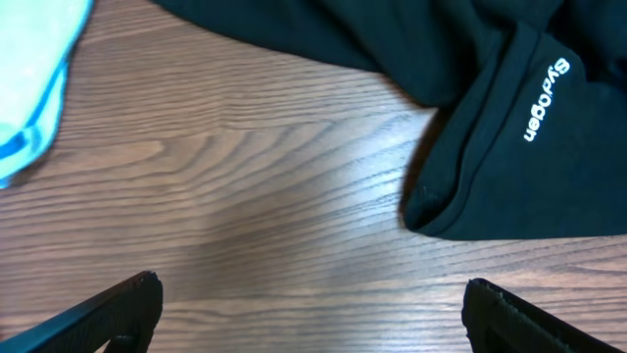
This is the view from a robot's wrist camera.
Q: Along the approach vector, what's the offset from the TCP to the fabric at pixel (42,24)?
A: 203 mm
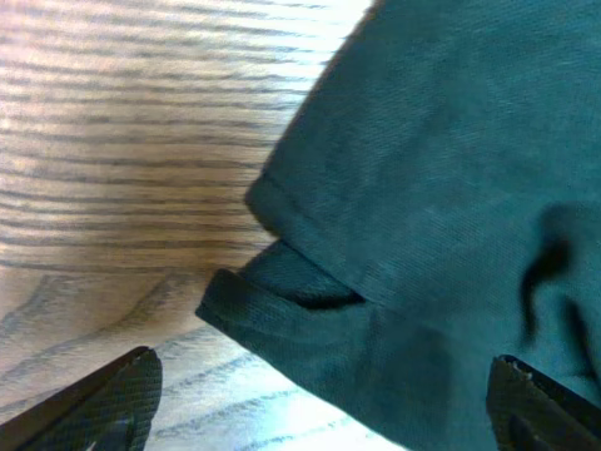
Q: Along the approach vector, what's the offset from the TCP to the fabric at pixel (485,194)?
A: 32 mm
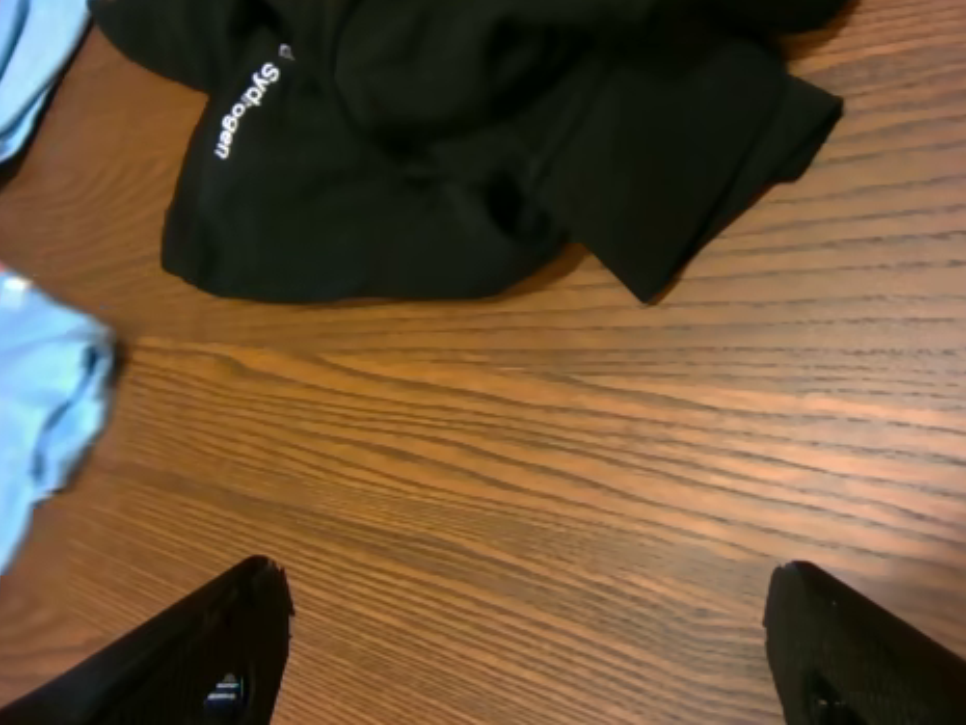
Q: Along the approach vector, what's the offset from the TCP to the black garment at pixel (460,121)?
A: 174 mm
